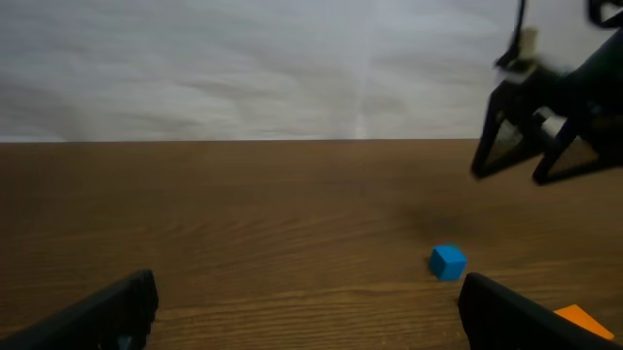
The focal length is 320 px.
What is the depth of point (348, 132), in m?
0.671
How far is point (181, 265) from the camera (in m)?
0.334
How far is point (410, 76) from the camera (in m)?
0.631
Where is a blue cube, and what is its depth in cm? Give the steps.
Position in the image: (448, 262)
Endpoints: (447, 245), (447, 280)
Size in the image = 280 - 245 = 35 px
Real size: about 3.8 cm
Distance = focal length * real size / size in the image = 320 * 3.8 / 35 = 34.7 cm
